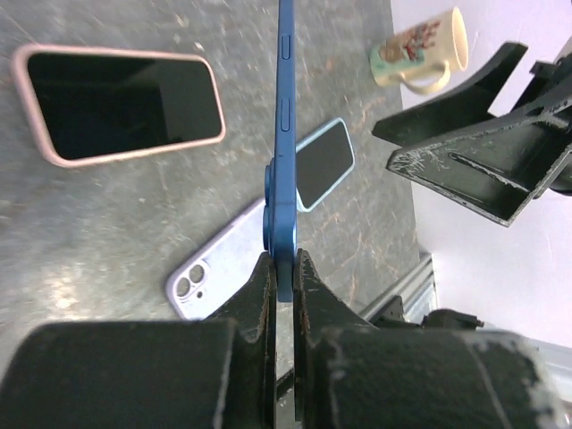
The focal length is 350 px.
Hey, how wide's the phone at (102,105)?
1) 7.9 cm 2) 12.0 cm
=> 1
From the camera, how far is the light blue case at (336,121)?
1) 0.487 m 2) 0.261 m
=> 1
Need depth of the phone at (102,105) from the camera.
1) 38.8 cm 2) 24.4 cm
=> 2
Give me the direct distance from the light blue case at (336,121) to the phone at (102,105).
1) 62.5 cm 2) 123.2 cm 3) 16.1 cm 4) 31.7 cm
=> 4
